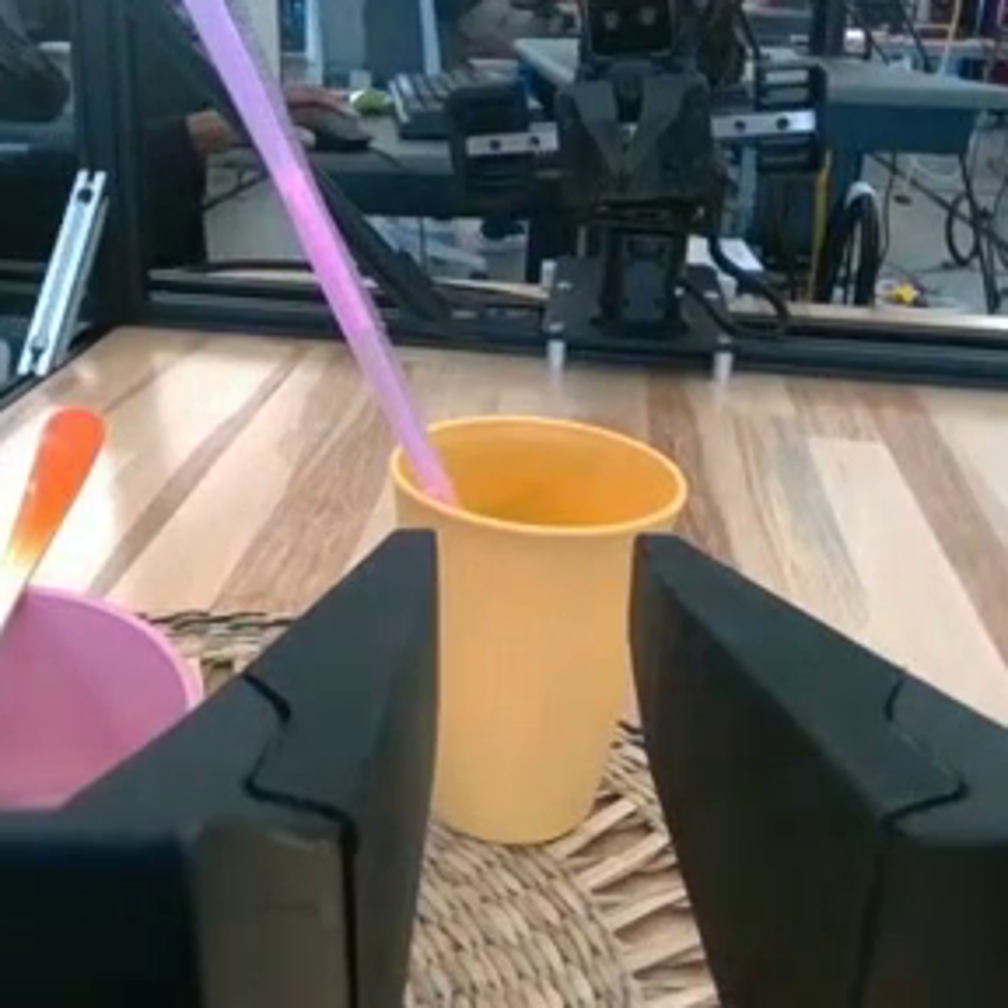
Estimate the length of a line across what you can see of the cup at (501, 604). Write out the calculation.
Actual size ≈ 11.8 cm
Edges: (437, 817), (557, 422)
Size in the image = √((557 - 437)² + (817 - 422)²) = 413 px
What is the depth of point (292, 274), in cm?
86.6
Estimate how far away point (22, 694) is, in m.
0.30
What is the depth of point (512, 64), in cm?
64.9
